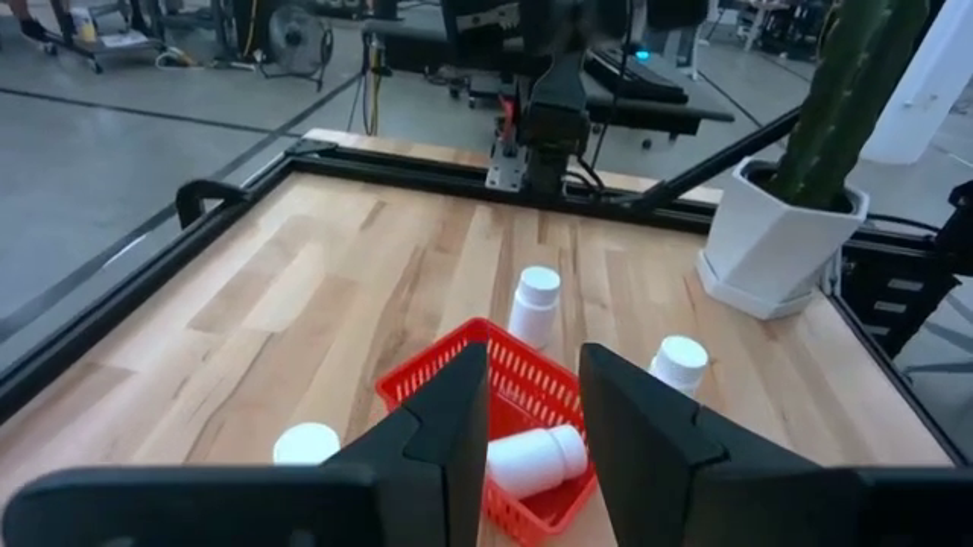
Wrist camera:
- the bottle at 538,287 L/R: right
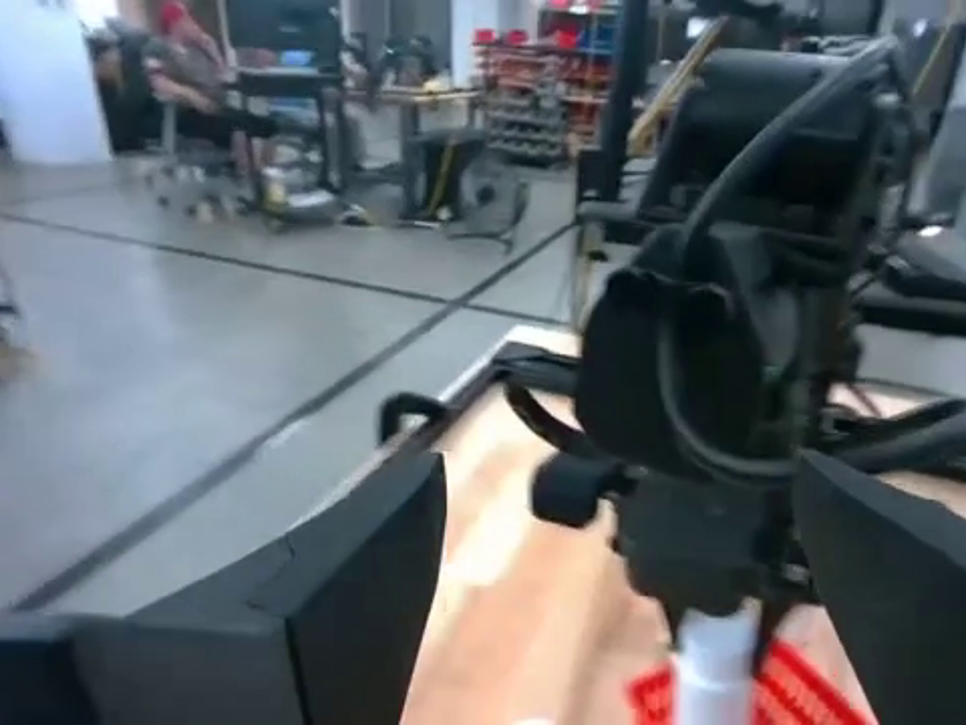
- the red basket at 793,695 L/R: right
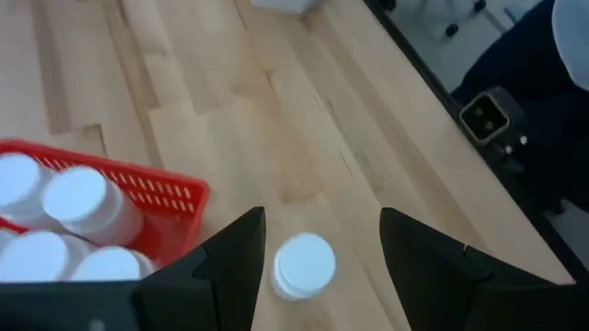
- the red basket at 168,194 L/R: left
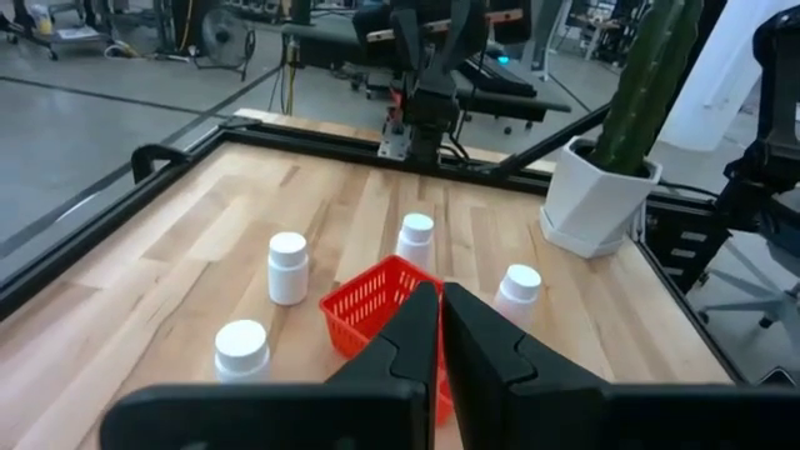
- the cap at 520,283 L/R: right
